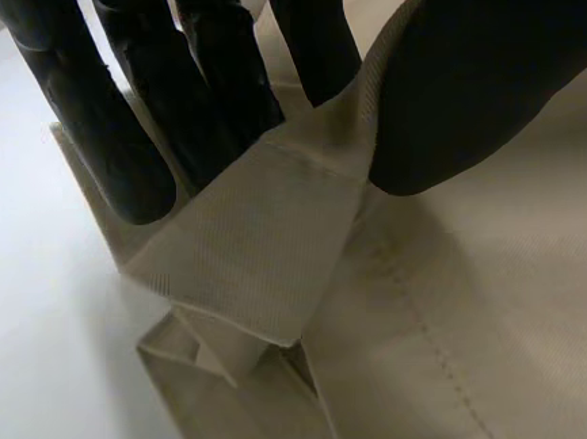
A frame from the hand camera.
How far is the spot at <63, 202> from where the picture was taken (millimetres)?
The camera is 259 millimetres from the spot at <63, 202>.
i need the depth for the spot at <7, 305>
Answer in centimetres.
About 20.7 centimetres.
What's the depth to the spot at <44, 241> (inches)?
About 9.3 inches from the camera.
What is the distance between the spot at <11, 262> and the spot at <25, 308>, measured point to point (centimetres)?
Best guess: 3.8 centimetres.
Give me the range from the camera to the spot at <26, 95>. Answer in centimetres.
The camera is 40.7 centimetres from the spot at <26, 95>.
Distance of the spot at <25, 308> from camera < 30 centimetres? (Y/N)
Y.
